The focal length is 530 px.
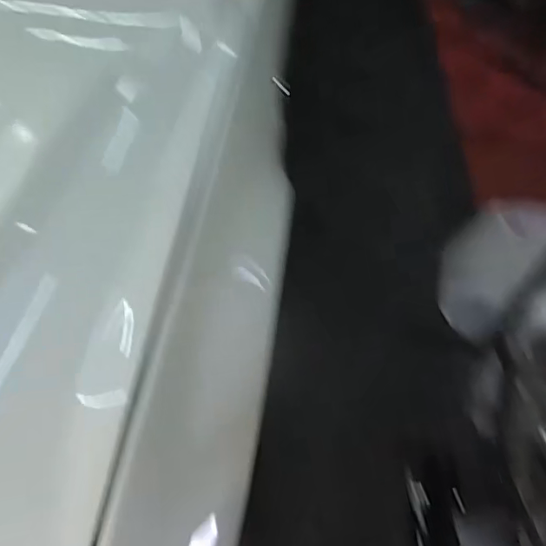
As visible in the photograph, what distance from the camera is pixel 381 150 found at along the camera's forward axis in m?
1.770

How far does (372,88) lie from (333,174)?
1.096ft

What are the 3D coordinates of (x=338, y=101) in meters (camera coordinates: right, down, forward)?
(0.223, -0.585, 1.778)

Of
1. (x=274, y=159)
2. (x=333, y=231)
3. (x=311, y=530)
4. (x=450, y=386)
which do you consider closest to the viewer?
(x=274, y=159)

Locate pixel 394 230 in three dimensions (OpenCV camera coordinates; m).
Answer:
(0.383, -0.138, 1.709)

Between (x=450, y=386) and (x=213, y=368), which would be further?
(x=450, y=386)

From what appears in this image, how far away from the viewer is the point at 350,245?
1723 millimetres

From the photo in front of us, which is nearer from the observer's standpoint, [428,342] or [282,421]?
[282,421]

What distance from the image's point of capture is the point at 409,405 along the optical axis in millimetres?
1521

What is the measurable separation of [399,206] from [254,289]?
1.023m

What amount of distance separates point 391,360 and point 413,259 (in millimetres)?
337

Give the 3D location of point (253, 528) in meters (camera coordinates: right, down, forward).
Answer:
(-0.051, 0.609, 1.343)

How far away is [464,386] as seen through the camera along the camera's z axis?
1572 mm

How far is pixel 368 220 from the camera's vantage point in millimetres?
1733

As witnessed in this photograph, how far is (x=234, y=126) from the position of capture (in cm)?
92.4

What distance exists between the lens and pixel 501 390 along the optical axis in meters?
1.391

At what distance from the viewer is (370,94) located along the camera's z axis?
70.57 inches

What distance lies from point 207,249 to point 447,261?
102.4cm

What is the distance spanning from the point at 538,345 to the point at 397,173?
664 mm

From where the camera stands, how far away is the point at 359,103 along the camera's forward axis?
1.789m

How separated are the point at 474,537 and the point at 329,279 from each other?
74.7cm

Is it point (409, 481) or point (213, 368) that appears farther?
point (409, 481)

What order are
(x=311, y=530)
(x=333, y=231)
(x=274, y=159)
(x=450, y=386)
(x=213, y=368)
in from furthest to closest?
(x=333, y=231)
(x=450, y=386)
(x=311, y=530)
(x=274, y=159)
(x=213, y=368)
